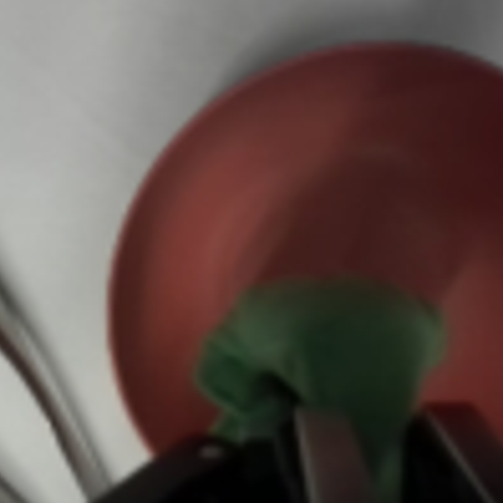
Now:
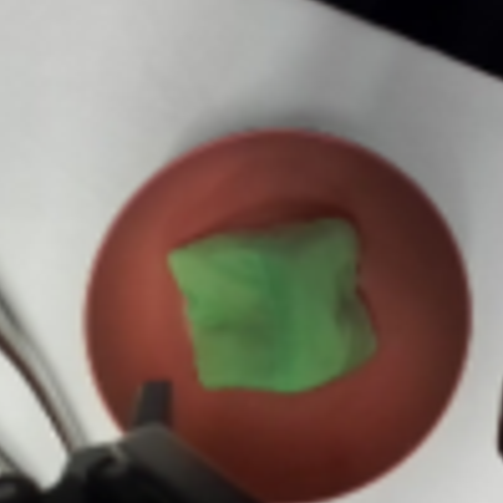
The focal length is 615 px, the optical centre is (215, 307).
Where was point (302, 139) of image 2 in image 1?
[422, 57]
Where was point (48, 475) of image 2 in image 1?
[51, 500]
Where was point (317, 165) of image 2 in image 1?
[431, 98]
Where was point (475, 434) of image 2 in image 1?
out of view
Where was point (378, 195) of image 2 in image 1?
out of view
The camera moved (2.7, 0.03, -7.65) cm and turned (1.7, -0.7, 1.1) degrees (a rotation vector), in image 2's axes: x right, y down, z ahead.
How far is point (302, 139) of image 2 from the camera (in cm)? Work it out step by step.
Same point in image 1: (422, 57)
Lens distortion: small
With the camera's turn undone = (422, 57) rotated by (-1.7, 0.7, -1.1) degrees = (423, 73)
Parallax in x = 423 - 302 = 121 px
Pixels from centre = 423 - 215 = 208 px
Depth = (focal length * move right - pixels from centre * move ahead) / parallax = (615 * 2.7 - 208 * (-7.65)) / 121 = (1660.5 - (-1591.2)) / 121 = 3251.7 / 121 = 26.9 cm
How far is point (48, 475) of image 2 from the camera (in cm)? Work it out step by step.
Same point in image 1: (51, 500)
Lens distortion: small
With the camera's turn undone = (51, 500) rotated by (-1.7, 0.7, -1.1) degrees = (61, 523)
Parallax in y = 523 - 475 = 48 px
Pixels from centre = 523 - 307 = 216 px
Depth = (focal length * move down - pixels from centre * move ahead) / parallax = (615 * 0.03 - 216 * (-7.65)) / 48 = (18.45 - (-1652.4)) / 48 = 1670.85 / 48 = 34.8 cm
